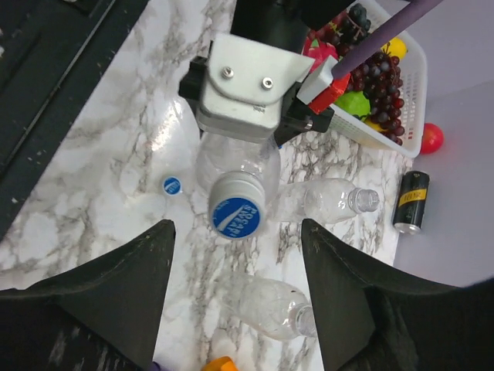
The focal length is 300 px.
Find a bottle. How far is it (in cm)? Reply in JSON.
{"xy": [273, 307], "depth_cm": 33.3}
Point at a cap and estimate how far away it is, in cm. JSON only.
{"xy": [237, 196], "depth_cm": 14.9}
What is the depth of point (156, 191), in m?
0.434
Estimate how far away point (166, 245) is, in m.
0.133
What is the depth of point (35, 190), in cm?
35.9
